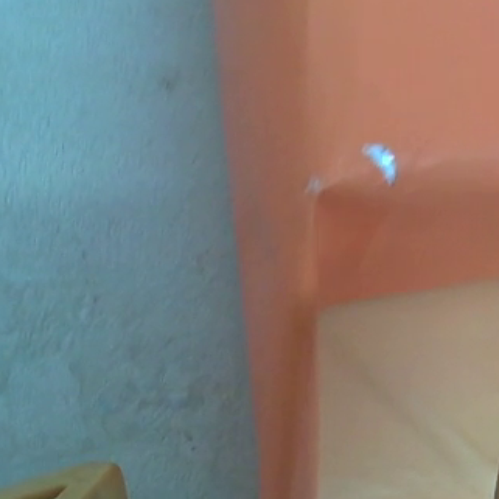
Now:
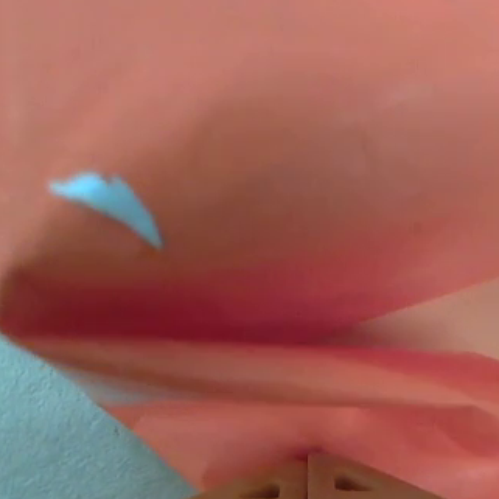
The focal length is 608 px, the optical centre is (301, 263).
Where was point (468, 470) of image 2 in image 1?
[487, 323]
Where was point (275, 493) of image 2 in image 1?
on the gripper
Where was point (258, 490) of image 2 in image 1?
on the gripper
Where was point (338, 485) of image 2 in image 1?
on the gripper
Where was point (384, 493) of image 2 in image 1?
on the gripper
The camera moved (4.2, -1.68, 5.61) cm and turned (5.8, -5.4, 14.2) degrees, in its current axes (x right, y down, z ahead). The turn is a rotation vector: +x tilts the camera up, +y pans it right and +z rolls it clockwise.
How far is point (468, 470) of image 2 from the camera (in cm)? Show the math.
Same point in image 1: (487, 323)
Lens distortion: small
With the camera's turn undone = (487, 323) rotated by (-5.8, 5.4, -14.2) degrees = (571, 331)
Parallax in y = 331 - 470 = -139 px
Pixels from centre = 331 - 263 = 68 px
Depth = (focal length * move down - pixels from centre * move ahead) / parallax = (608 * (-1.68) - 68 * 5.61) / (-139) = (-1021.44 - 381.48) / (-139) = -1402.92 / (-139) = 10.1 cm
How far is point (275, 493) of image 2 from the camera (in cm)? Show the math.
Same point in image 1: it moves with the camera, so can't triangulate
Depth by eye ~ 8.1 cm
